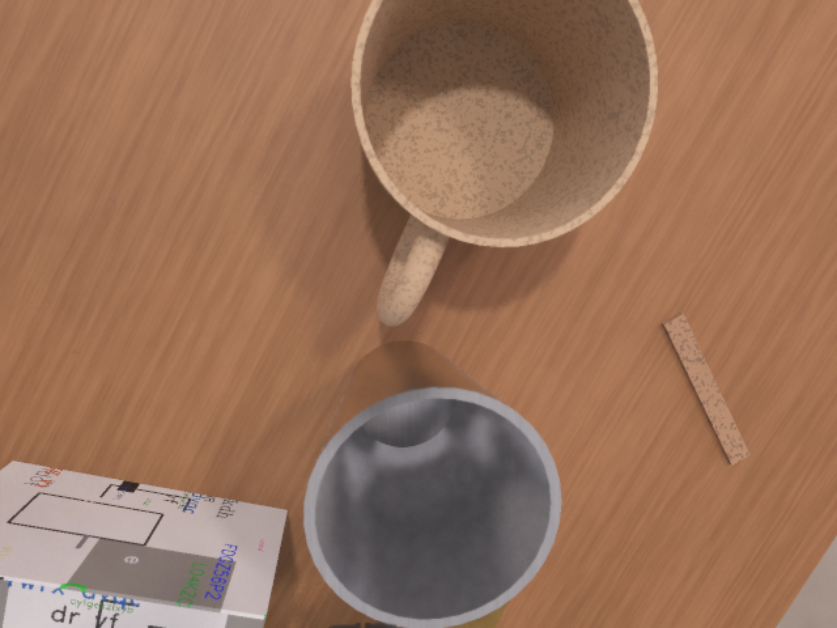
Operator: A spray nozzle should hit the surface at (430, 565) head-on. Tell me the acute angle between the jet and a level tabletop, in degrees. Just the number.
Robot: 6
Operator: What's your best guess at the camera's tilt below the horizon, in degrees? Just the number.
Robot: 78
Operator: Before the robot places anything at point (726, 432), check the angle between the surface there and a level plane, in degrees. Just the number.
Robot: 1
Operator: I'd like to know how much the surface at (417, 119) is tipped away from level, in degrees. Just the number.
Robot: 0
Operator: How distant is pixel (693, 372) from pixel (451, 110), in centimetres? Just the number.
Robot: 15.7
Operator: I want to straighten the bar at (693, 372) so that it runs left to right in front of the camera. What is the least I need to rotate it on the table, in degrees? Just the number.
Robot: 61
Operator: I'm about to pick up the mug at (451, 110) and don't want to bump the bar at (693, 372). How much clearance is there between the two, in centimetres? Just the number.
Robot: 8.4
